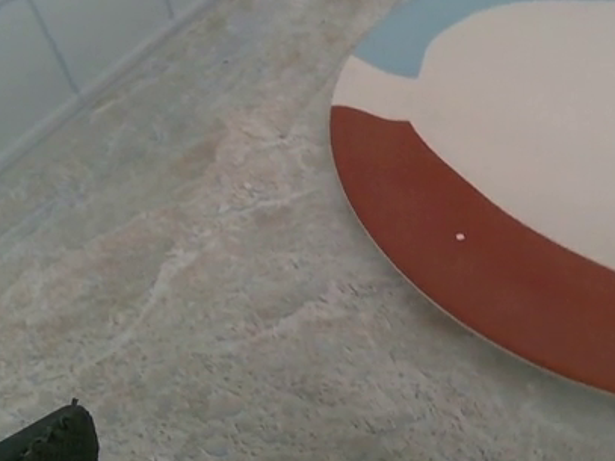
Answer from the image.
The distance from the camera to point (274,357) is 186 millimetres.
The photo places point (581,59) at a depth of 258 millimetres.
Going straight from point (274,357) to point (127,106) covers 146 millimetres.
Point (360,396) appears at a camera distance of 175 millimetres.
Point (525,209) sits 207 millimetres from the camera.
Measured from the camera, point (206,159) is 246 millimetres away.
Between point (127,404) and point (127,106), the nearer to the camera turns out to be point (127,404).
